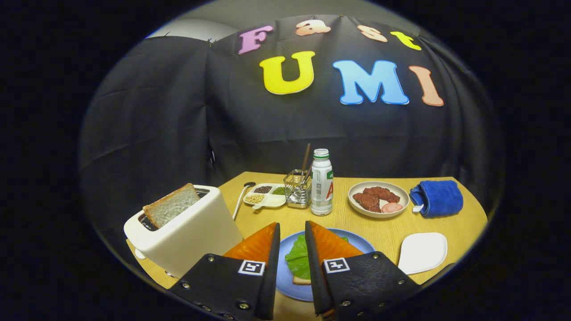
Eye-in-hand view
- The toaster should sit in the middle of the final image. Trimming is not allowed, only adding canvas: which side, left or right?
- left
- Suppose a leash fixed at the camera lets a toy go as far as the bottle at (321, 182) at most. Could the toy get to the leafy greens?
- yes
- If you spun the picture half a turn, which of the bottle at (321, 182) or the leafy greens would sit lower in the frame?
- the bottle
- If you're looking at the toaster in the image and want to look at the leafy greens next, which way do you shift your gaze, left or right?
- right
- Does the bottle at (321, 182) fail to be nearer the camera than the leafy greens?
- yes
